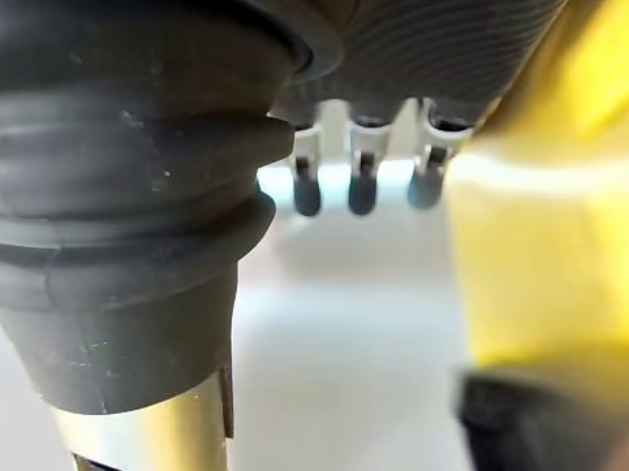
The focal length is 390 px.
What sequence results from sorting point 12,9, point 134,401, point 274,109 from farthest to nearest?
1. point 274,109
2. point 134,401
3. point 12,9

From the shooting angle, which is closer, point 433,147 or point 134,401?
point 134,401

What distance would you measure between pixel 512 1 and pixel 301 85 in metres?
0.040

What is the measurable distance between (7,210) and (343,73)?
0.061m

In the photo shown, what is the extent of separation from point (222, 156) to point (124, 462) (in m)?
0.056

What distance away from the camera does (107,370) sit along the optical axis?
59 millimetres

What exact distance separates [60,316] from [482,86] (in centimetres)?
9.1

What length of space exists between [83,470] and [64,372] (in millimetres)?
24

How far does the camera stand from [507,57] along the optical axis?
8.0cm

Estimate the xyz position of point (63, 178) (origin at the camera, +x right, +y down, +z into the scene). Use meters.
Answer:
(-0.029, -0.007, 0.045)

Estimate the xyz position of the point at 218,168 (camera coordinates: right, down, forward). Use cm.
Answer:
(-1.3, -0.9, 5.3)

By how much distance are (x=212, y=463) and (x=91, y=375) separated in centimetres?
3.3

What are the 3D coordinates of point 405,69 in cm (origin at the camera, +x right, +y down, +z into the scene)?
(1.8, -3.3, 8.1)

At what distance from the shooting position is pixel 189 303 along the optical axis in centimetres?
6.1

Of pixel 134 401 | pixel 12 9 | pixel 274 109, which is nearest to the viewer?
pixel 12 9

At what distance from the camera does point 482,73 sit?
8.4 cm

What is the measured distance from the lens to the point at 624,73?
0.121m

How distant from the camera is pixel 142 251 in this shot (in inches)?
2.06

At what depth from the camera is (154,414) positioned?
0.065 metres

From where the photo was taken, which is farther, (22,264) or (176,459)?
(176,459)

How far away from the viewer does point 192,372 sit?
67 mm

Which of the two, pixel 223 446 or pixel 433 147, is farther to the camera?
pixel 433 147

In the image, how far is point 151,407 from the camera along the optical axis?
6.5cm
